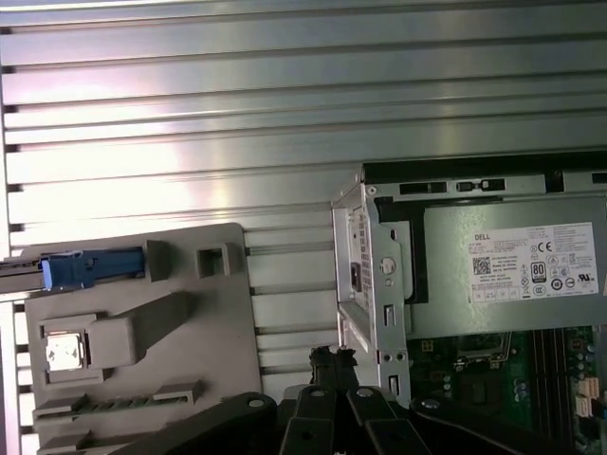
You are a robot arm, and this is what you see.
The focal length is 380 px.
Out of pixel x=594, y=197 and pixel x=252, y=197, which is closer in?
Pixel x=594, y=197
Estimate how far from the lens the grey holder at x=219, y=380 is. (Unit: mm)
363mm
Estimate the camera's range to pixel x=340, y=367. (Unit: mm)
145mm
